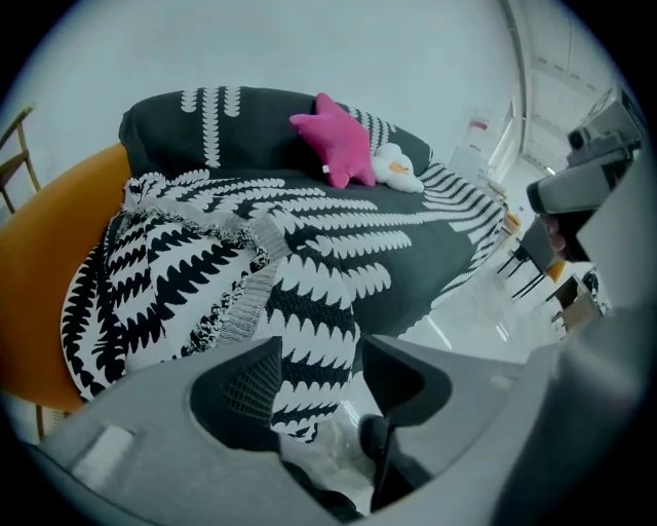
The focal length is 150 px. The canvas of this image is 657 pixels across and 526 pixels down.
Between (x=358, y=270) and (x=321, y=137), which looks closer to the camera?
(x=358, y=270)

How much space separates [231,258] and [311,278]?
0.106 meters

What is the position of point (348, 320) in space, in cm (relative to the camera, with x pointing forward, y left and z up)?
(16.5, -2.3, -6.6)

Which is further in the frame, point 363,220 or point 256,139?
point 256,139

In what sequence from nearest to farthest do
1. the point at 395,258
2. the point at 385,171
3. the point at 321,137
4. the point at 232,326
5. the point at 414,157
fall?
the point at 232,326, the point at 395,258, the point at 321,137, the point at 385,171, the point at 414,157

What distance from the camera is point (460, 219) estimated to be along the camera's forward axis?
0.580m

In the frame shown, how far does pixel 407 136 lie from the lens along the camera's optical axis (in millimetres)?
682

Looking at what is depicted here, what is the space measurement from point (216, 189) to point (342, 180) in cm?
35.0

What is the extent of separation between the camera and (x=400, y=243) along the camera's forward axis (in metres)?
0.306

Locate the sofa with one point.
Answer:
(36, 267)

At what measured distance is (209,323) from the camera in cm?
12.0

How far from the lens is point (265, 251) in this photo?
0.187 meters

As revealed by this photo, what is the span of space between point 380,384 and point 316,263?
0.431 ft

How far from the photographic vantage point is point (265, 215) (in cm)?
19.7

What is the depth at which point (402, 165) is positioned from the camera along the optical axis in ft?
2.156

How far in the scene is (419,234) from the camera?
0.360 m

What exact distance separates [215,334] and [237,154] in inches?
20.32

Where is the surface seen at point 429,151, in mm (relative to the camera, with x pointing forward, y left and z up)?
(839, -716, 767)
